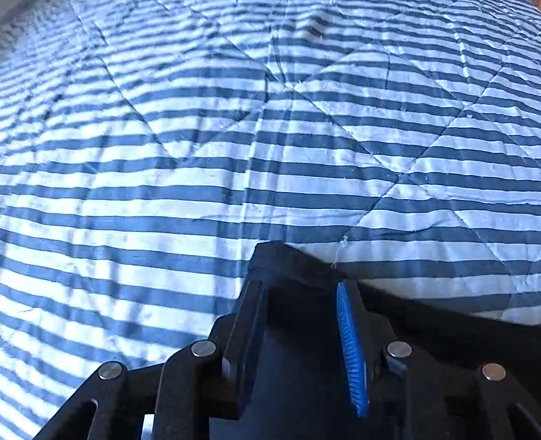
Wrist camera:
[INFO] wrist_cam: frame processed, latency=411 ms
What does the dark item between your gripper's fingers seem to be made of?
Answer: It seems to be made of soft fabric.
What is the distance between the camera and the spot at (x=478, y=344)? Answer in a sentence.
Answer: Along the camera's viewing axis, the spot at (x=478, y=344) is 5.3 in out.
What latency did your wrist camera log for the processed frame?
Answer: The logged latency was 411 ms.
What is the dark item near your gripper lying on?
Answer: It's lying on a blue and white striped surface.
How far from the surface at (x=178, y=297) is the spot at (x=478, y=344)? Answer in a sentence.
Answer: A straight line from the spot at (x=478, y=344) to the surface at (x=178, y=297) would be 6.6 in long.
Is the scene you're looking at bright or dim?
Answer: It's fairly bright, with a cool bluish tint.
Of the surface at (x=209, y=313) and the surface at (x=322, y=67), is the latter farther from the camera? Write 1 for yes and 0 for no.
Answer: 1
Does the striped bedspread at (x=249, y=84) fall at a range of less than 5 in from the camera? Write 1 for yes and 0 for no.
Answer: 0
